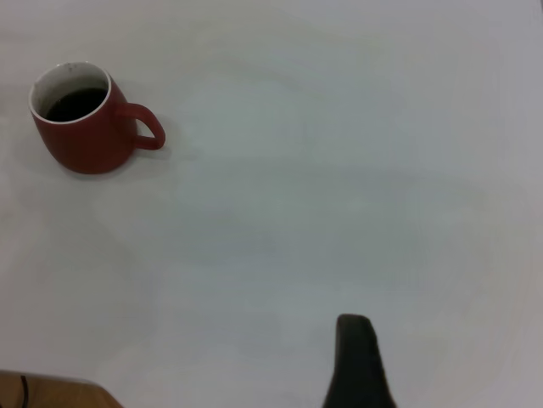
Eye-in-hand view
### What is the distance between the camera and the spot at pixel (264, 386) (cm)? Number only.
45.9

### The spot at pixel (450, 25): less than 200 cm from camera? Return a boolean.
true

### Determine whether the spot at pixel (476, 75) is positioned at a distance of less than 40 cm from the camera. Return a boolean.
false

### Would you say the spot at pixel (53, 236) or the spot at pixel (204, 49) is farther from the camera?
spot at pixel (204, 49)

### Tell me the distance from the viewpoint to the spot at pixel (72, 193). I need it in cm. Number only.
55.6

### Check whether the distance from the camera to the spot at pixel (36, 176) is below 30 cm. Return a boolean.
false

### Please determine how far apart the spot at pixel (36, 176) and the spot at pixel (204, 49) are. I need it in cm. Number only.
25.6

